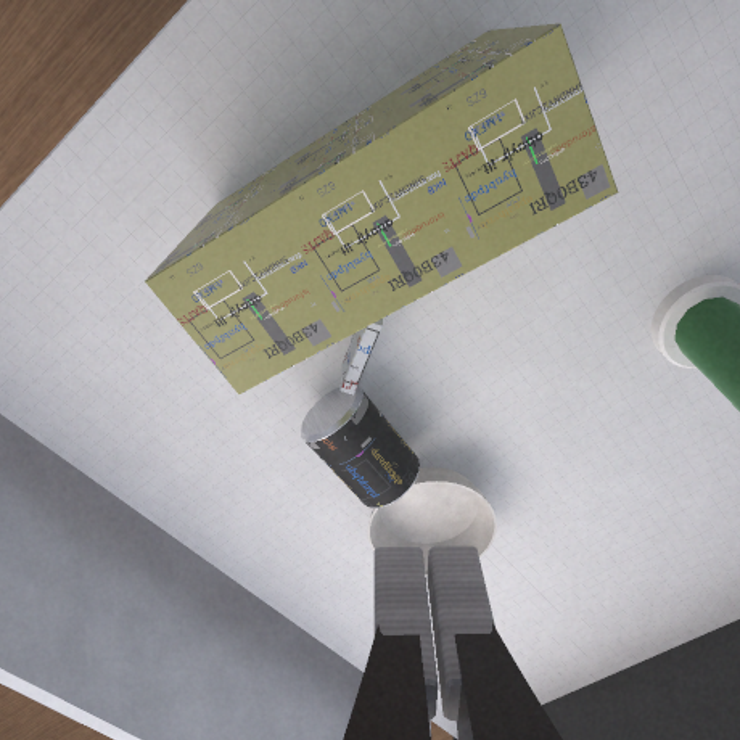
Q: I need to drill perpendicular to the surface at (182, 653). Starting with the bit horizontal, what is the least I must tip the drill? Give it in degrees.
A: 0
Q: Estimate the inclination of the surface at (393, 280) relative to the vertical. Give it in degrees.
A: 90
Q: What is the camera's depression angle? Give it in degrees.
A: 61
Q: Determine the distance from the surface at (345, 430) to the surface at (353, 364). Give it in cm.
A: 6.2
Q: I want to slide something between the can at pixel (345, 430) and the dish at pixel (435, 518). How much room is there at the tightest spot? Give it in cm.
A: 1.2
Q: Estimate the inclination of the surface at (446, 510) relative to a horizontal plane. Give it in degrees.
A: 0
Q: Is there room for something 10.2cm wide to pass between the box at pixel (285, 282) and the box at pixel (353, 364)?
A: no
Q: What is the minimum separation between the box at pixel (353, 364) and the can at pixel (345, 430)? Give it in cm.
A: 0.8
